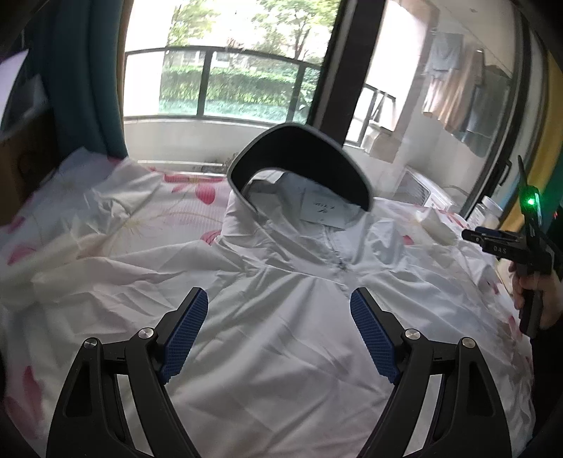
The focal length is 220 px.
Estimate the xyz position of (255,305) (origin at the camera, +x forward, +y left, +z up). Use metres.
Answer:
(0.178, 0.020, -0.064)

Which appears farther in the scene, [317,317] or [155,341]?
[317,317]

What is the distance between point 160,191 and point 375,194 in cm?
225.8

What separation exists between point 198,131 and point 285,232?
1.584 meters

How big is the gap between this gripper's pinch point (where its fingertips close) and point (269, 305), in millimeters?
60

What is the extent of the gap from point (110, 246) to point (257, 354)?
18.3 cm

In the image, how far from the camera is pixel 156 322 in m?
0.140

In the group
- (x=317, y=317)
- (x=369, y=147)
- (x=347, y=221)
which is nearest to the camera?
(x=317, y=317)

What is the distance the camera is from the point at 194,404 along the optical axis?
0.334 feet

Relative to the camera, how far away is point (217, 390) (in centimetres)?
11.5

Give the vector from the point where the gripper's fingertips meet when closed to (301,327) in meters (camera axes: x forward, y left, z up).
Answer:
(0.039, -0.020, -0.047)

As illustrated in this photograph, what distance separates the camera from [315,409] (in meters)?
0.115

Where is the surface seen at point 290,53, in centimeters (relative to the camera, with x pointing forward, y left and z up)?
(128.6, -8.8, 139.0)

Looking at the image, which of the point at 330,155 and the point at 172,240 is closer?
the point at 172,240

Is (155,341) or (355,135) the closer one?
(155,341)

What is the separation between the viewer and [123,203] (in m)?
0.232

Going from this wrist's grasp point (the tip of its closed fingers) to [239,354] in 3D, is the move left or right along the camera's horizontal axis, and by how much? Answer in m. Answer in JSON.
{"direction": "left", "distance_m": 0.029}

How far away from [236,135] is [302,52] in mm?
894

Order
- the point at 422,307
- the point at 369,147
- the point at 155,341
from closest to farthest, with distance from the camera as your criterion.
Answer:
the point at 155,341, the point at 422,307, the point at 369,147

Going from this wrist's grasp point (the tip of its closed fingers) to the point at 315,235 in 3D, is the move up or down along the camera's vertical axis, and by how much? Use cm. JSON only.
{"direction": "up", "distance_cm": 2.8}

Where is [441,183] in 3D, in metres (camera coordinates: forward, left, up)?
(1.728, -1.666, 0.485)

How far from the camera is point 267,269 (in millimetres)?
212

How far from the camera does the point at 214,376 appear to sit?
12.3cm

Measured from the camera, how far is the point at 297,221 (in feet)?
0.897

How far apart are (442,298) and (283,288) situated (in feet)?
0.728

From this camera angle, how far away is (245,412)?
107mm

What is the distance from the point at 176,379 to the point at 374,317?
134 millimetres
